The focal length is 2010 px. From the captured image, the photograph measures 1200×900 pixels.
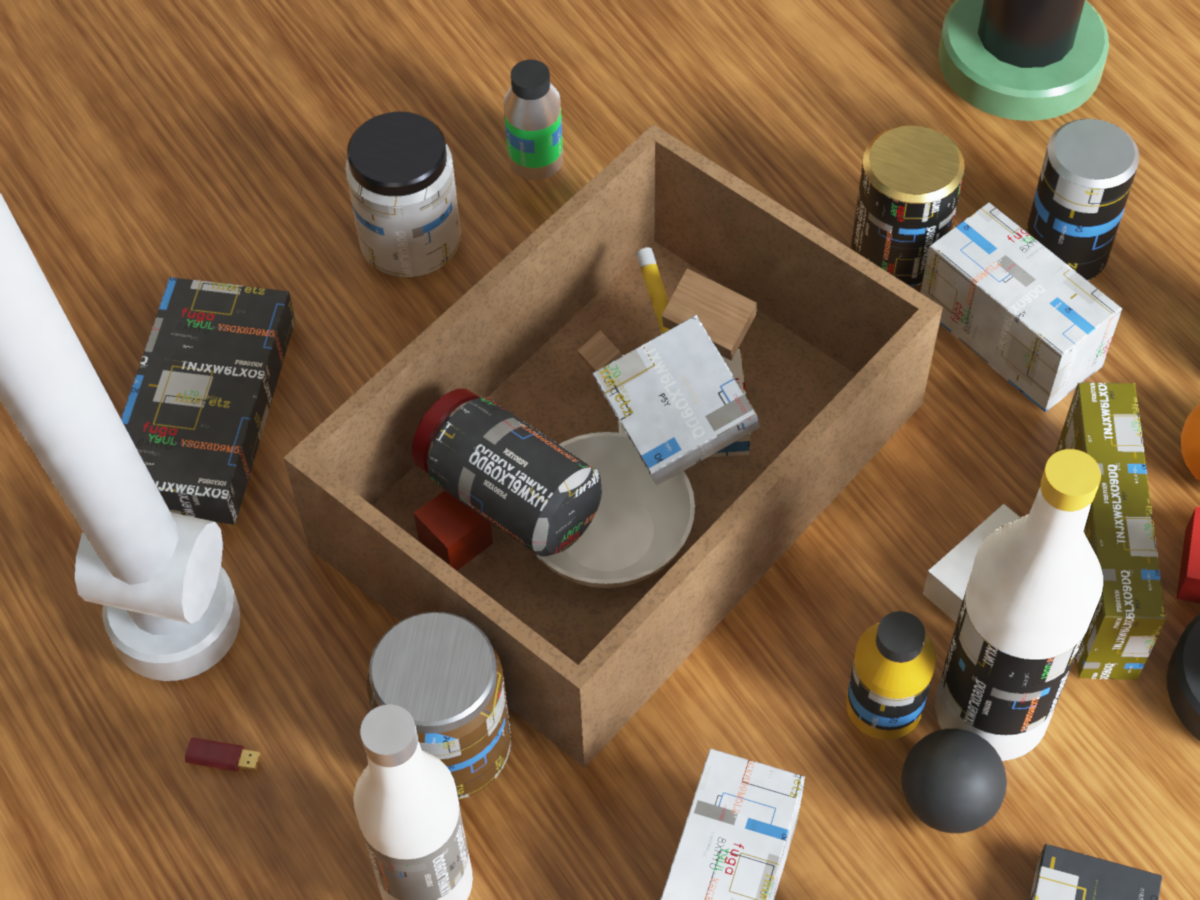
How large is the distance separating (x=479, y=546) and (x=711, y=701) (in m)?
0.197

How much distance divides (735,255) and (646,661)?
1.145 ft

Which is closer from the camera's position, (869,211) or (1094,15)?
(869,211)

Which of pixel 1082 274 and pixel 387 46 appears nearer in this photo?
pixel 1082 274

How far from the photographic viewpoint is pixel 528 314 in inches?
57.68

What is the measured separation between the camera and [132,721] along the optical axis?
4.449 ft

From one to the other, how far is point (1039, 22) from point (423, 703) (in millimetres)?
749

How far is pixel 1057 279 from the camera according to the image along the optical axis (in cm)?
145.1

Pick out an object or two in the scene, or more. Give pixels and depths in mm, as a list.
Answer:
- ball [954,780]: 1255 mm
- box [207,392]: 1454 mm

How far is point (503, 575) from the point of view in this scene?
1.408m

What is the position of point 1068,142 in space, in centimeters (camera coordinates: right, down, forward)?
(34.0, -22.3, 145.7)

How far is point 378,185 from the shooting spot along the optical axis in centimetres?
146.3

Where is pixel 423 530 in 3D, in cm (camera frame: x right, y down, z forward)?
(-12.3, 5.6, 140.0)

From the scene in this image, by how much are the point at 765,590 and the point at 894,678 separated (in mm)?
154

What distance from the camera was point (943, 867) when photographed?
1291 mm

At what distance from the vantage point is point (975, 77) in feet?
5.289

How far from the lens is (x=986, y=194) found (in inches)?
62.58

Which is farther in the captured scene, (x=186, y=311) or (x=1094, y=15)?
(x=1094, y=15)
